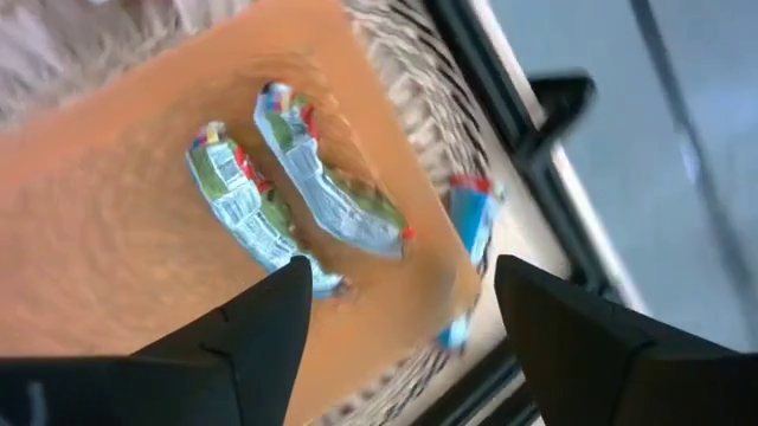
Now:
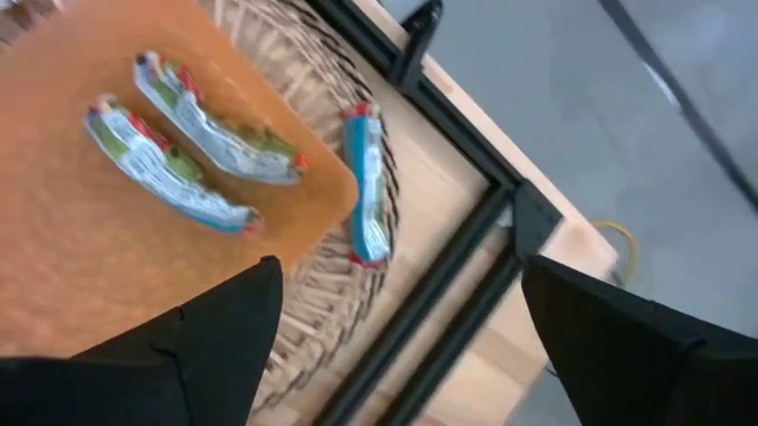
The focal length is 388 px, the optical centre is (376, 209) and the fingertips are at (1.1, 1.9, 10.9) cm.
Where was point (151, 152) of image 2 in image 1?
[249, 195]
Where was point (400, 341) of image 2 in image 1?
[458, 421]
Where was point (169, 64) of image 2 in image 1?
[297, 101]
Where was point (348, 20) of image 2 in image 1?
[488, 77]
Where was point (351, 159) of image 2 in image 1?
[457, 237]
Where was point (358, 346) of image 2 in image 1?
[403, 423]
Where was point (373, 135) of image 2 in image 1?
[489, 218]
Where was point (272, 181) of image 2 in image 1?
[374, 252]
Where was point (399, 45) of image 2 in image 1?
[533, 118]
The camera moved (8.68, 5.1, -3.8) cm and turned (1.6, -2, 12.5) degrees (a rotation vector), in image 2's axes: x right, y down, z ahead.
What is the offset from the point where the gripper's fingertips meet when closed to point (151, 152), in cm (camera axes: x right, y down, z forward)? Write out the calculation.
In image 1: (249, 195)
Lens distortion: small
Without the rotation = (249, 195) rotated by (-1.6, 2, -12.5) degrees = (265, 232)
Disparity in x = 265 - 151 = 114 px
Pixels from centre = 265 - 376 = -111 px
Depth = (focal length · move right - pixels from centre · move ahead) / disparity = (388 · 8.68 - (-111) · (-3.8)) / 114 = (3367.84 - 421.8) / 114 = 2946.04 / 114 = 25.8 cm
Right of the camera ≈ -15.1 cm
Down from the camera ≈ -3.9 cm
From the fingertips = (right, down, depth) - fingertips = (-15.1, -3.9, 25.8) - (1.1, 1.9, 10.9) = (-16.2, -5.8, 14.9) cm
Between the fingers? no
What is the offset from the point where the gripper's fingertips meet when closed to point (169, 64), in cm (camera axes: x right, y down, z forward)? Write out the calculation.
In image 1: (297, 101)
Lens distortion: small
Without the rotation = (297, 101) rotated by (-1.6, 2, -12.5) degrees = (291, 131)
Disparity in x = 291 - 169 = 122 px
Pixels from centre = 291 - 376 = -85 px
Depth = (focal length · move right - pixels from centre · move ahead) / disparity = (388 · 8.68 - (-85) · (-3.8)) / 122 = (3367.84 - 323) / 122 = 3044.84 / 122 = 25.0 cm
Right of the camera ≈ -13.5 cm
Down from the camera ≈ -9.5 cm
From the fingertips = (right, down, depth) - fingertips = (-13.5, -9.5, 25.0) - (1.1, 1.9, 10.9) = (-14.6, -11.4, 14.1) cm
Between the fingers? no
